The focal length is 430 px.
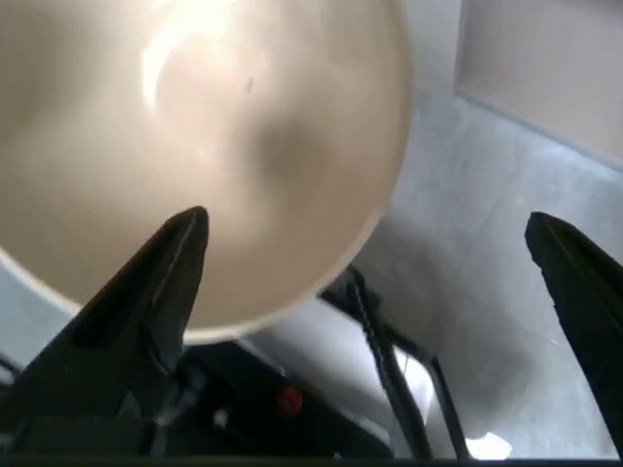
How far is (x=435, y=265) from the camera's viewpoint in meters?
0.657

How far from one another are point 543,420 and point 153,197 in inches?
25.68

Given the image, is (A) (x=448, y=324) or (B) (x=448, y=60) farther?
(A) (x=448, y=324)

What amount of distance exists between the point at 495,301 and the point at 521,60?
1.132 ft

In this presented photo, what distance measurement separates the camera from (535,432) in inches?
23.90

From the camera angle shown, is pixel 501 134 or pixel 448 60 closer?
pixel 448 60

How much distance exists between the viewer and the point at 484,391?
63.1cm

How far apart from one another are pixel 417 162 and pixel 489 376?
0.352m

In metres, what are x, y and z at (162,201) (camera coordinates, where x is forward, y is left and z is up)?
(0.201, 0.069, 0.015)

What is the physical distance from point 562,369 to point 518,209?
24.6 centimetres

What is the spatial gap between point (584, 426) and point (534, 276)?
0.745 ft

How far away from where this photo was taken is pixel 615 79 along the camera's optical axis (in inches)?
19.15

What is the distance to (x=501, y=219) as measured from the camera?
24.84 inches

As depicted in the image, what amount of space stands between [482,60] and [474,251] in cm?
27.7

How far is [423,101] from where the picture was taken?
0.668 m

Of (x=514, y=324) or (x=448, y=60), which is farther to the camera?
(x=514, y=324)

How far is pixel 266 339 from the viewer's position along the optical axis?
665 millimetres

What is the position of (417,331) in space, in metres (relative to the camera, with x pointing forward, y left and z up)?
(0.664, -0.169, -0.156)

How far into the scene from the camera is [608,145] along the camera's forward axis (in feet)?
1.618

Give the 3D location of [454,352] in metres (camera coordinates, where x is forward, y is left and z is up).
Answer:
(0.646, -0.224, -0.186)

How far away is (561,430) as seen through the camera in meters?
0.596
